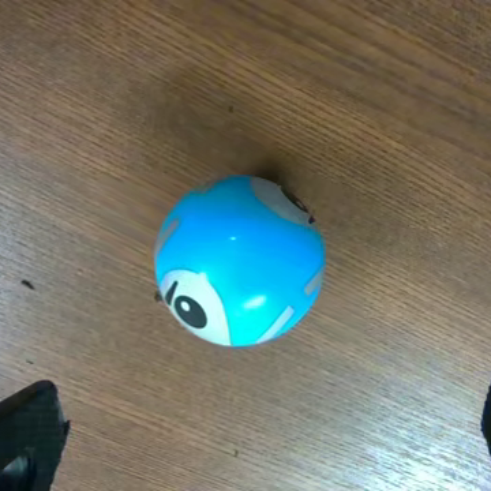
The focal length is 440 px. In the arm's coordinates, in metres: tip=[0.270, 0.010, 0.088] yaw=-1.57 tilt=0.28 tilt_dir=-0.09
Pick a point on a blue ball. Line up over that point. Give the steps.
Blue ball: at (237, 259)
Going straight down, the gripper lands at: (272, 324)
Error right in the image ≈ -0.011 m
Error up in the image ≈ 0.022 m
Image right, in the arm's axes = (cos(yaw), sin(yaw)) = (cos(-1.57), sin(-1.57)) = (0.001, -1.000)
Image up, in the arm's axes = (-sin(yaw), cos(yaw)) = (1.000, 0.001)
Move = error right · image right + error up · image up = -0.011 · (0.001, -1.000) + 0.022 · (1.000, 0.001) = (0.022, 0.011) m
Target = tip + move = (0.270, 0.010) + (0.022, 0.011) = (0.292, 0.021) m
Length of the move = √(0.022² + 0.011²) = 0.025 m
Lined up already (within 0.02 m)? 0.025 ≥ 0.02, so no
